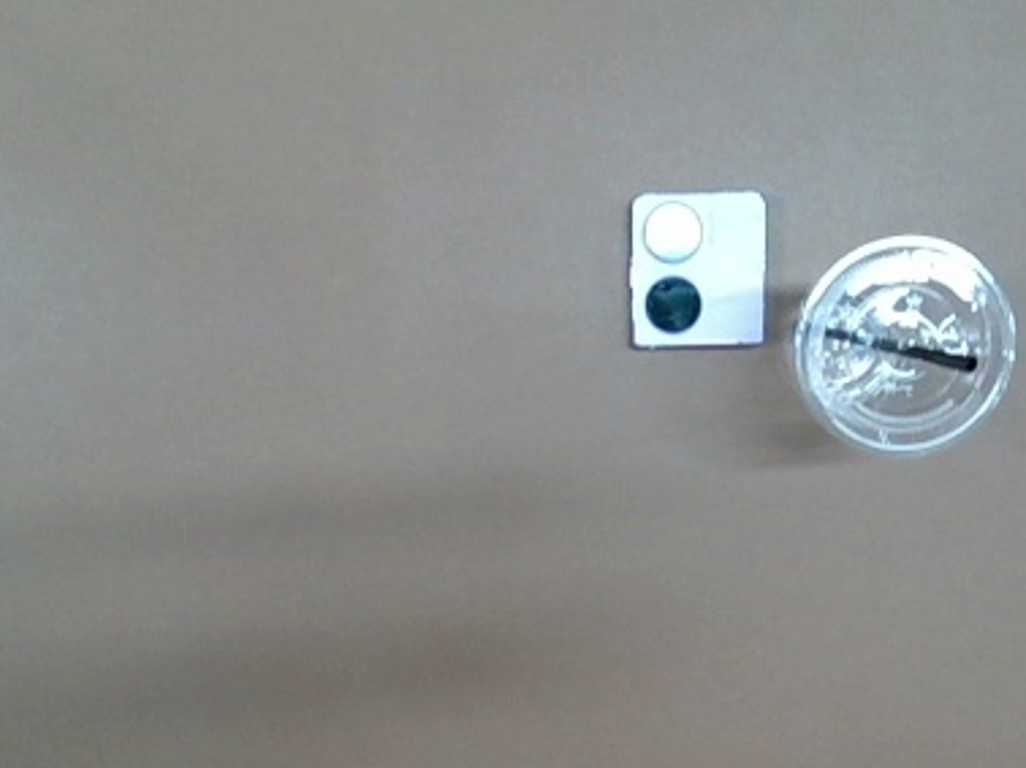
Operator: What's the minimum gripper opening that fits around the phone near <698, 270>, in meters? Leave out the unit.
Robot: 0.077
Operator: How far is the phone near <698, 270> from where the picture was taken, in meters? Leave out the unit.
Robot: 0.598
